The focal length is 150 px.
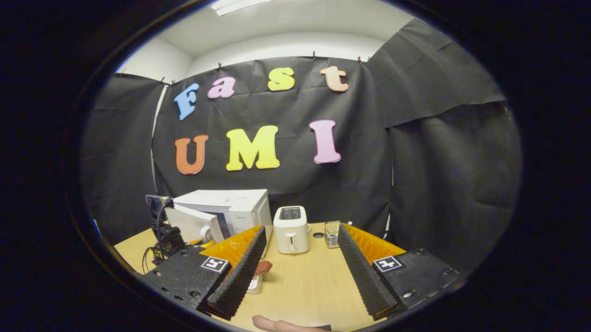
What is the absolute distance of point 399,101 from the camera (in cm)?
61.4

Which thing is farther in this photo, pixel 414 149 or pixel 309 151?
pixel 309 151

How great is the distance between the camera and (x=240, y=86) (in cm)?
90.1

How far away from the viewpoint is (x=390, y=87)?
2.121ft

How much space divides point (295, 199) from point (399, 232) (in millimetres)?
713

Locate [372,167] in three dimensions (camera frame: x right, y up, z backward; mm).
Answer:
(461, 11, -819)

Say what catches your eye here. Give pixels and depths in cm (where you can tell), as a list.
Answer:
- microwave [235,205]: 46.1 cm
- food [264,266]
- glass [331,234]
- toaster [291,229]: 47.8 cm

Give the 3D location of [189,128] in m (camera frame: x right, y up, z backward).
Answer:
(-0.766, 0.328, -0.819)

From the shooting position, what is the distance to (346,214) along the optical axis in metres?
0.854

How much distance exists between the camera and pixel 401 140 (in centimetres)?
65.9

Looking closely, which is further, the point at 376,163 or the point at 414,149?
the point at 376,163

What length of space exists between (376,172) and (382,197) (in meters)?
0.185

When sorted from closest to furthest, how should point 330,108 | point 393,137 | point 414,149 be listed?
point 414,149 → point 393,137 → point 330,108

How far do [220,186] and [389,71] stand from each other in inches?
56.17

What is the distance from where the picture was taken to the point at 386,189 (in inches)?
31.65

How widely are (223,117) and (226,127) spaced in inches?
4.00

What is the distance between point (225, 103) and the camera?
2.933 ft

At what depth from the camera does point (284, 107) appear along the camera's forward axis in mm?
899
